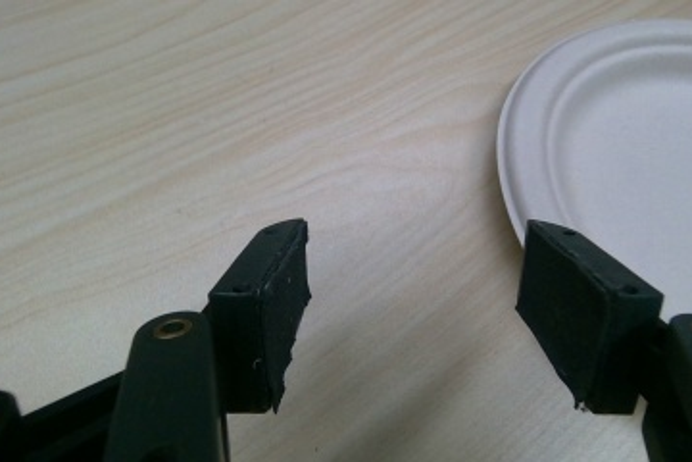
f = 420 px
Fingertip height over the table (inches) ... 0.8
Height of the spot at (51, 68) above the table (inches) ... 0.0
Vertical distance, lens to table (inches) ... 4.8
